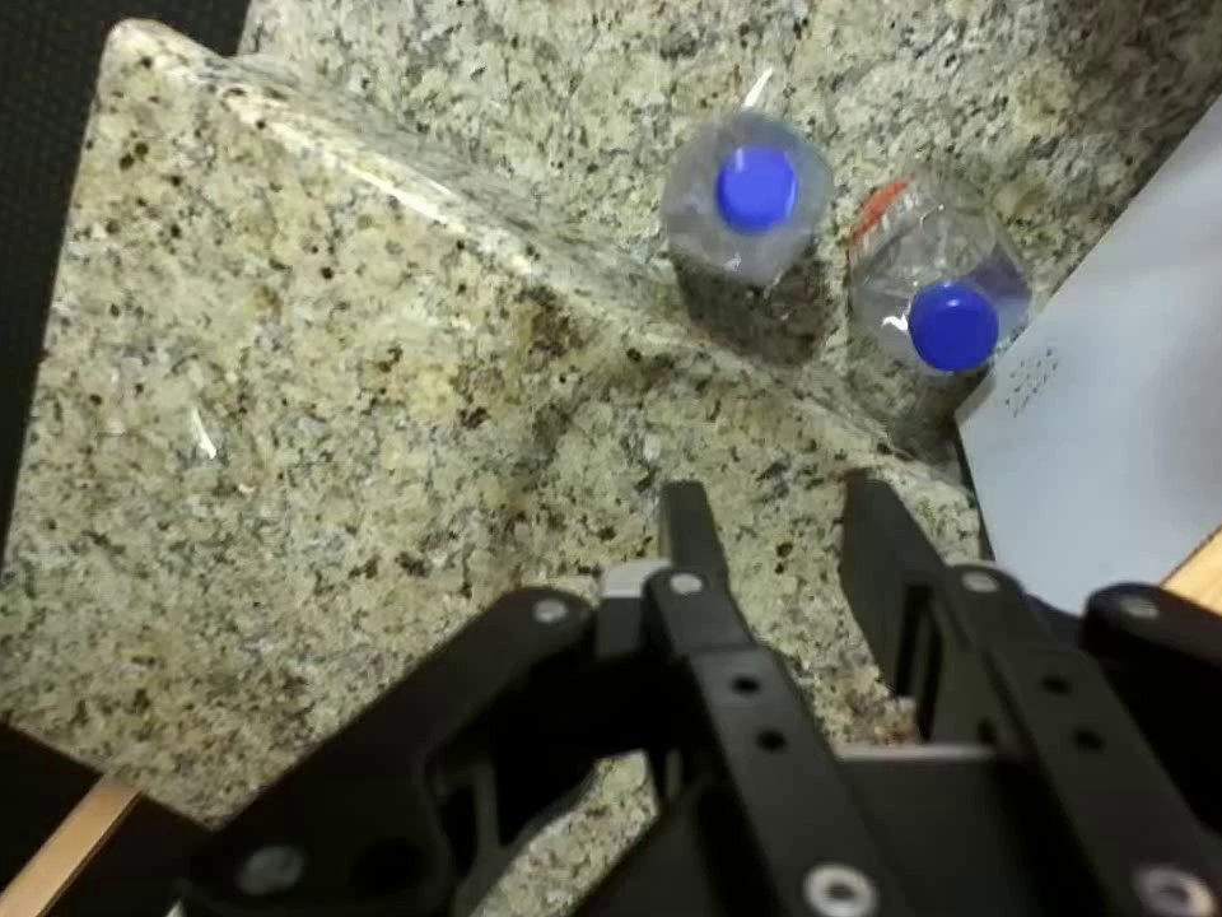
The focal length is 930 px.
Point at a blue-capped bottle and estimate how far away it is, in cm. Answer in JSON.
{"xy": [941, 294], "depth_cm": 34.3}
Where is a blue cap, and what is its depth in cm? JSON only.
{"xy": [754, 173], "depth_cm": 33.8}
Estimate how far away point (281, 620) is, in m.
0.557
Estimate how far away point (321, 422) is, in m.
0.487
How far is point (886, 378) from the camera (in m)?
0.536
